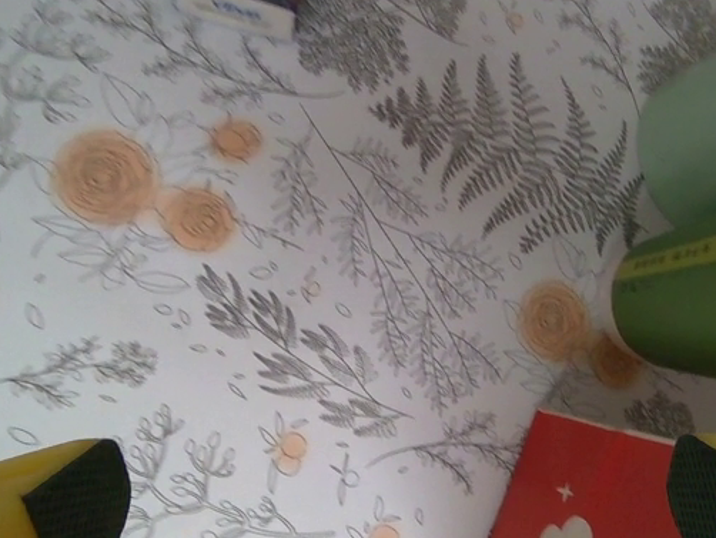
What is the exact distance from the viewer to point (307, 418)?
24.2 cm

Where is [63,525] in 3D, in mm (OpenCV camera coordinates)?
(-42, 37, 81)

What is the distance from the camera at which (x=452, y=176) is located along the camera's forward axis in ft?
0.887

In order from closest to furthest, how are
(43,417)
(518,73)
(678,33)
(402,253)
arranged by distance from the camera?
(43,417) → (402,253) → (518,73) → (678,33)

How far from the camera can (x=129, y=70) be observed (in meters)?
0.241

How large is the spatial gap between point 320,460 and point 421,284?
9.0 cm

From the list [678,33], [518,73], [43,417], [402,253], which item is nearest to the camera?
[43,417]

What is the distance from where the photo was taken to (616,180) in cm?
29.3

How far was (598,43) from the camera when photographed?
0.300 metres

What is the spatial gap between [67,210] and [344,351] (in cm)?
12.8

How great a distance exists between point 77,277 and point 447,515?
0.189m

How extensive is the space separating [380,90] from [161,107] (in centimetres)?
10.0

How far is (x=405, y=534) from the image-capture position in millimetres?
246

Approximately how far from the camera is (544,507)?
0.747 feet

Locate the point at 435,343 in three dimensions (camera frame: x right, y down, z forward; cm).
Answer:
(3.7, 3.5, 25.9)

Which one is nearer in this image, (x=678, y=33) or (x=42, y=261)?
(x=42, y=261)

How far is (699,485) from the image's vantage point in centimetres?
8.4

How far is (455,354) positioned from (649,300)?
90 mm

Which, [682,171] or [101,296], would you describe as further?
[682,171]

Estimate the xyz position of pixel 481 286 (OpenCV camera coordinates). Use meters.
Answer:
(0.060, 0.008, 0.267)

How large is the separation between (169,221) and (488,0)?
198 millimetres

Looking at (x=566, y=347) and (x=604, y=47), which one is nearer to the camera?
(x=566, y=347)

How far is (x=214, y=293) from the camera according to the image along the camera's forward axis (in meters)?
0.239
